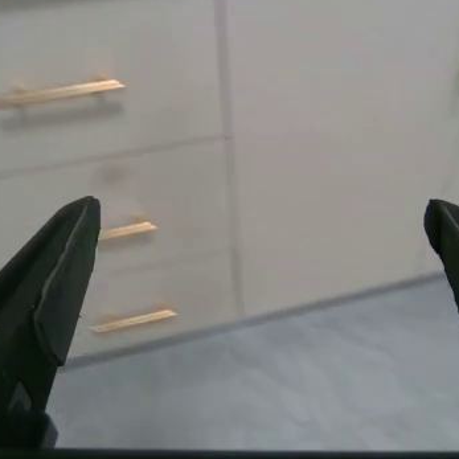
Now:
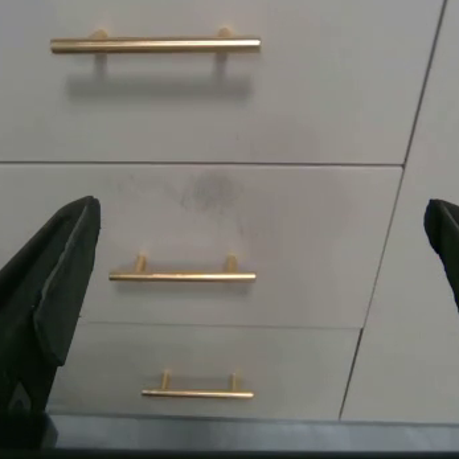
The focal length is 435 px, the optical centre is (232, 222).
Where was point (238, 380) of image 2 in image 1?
[161, 304]
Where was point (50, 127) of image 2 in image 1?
out of view
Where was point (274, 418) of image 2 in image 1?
[194, 331]
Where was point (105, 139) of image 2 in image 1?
[32, 155]
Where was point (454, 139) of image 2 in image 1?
[252, 116]
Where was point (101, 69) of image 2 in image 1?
[22, 111]
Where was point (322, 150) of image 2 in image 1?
[175, 136]
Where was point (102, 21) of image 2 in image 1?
[19, 84]
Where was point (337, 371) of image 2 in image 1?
[228, 282]
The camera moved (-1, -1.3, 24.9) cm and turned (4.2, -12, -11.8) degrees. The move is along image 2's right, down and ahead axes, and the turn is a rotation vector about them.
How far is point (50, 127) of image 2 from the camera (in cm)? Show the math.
Match in image 1: out of view, so can't triangulate
Depth by eye ≈ 38.3 cm
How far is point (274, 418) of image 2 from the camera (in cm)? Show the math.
Match in image 1: (194, 331)
Lens distortion: small
With the camera's turn undone = (194, 331) rotated by (-4.2, 12, 11.8) degrees = (260, 364)
Disparity in y = 364 - 418 = -54 px
Pixels from centre = 364 - 222 = 142 px
Depth = (focal length × move down - pixels from centre × move ahead) / disparity = (435 × (-1.3) - 142 × 24.9) / (-54) = (-565.5 - 3535.8) / (-54) = -4101.3 / (-54) = 76.0 cm
